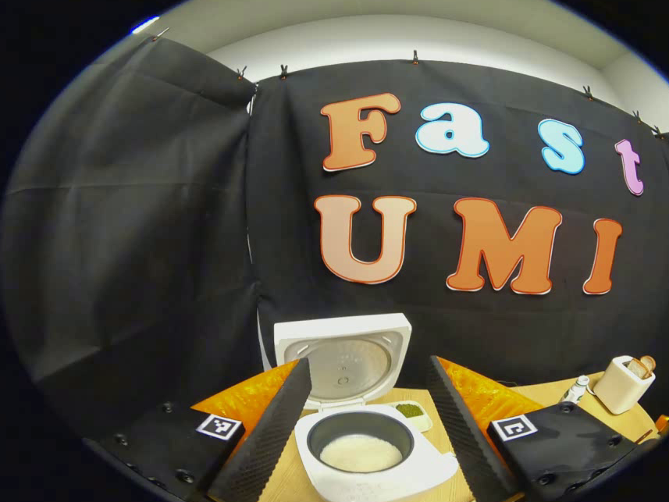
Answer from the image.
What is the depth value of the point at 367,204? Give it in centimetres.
It's roughly 71.9 centimetres from the lens.
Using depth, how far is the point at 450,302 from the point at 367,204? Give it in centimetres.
Best guess: 40.8 centimetres.
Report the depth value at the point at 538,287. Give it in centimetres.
Depth: 53.7 centimetres.
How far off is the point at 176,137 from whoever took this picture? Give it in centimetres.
54.3 centimetres or so.
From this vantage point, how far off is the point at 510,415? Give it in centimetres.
Close to 6.0 centimetres.
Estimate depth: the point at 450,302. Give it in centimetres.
64.5 centimetres from the camera.
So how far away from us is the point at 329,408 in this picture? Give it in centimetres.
Roughly 38.2 centimetres.
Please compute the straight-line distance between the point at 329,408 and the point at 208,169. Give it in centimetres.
Roughly 79.5 centimetres.
